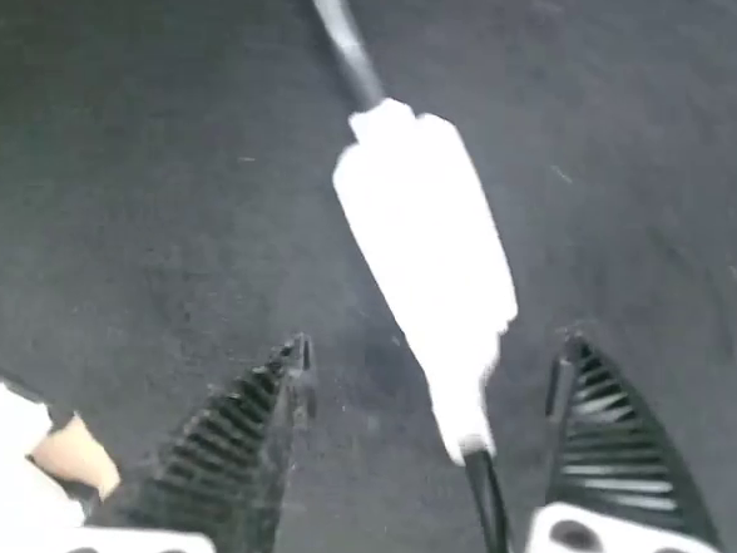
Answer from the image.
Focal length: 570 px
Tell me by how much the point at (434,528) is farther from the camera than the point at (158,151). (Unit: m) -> 0.065
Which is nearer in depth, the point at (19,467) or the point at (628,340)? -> point at (628,340)
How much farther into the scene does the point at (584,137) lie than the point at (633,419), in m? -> 0.041
